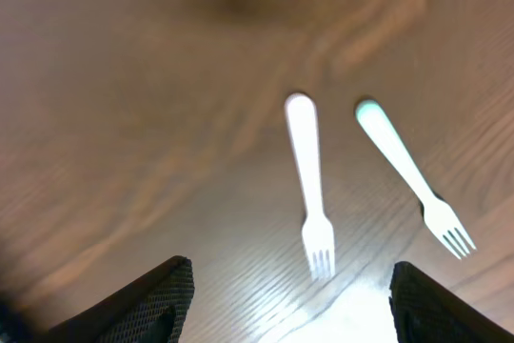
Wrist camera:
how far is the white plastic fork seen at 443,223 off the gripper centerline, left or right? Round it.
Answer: Right: 14 cm
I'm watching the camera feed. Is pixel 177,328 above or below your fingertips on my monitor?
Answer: Below
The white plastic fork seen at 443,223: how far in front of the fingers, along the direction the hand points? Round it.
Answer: Around 16 cm
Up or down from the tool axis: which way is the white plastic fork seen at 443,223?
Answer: Down
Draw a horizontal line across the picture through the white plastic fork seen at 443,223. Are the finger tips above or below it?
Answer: Below
